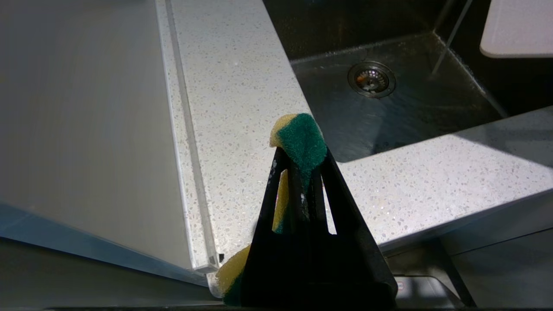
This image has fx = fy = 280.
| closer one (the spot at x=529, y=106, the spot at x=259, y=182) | the spot at x=259, y=182 |
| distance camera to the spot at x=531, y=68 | 58 centimeters |
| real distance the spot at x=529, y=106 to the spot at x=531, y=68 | 8 centimeters |
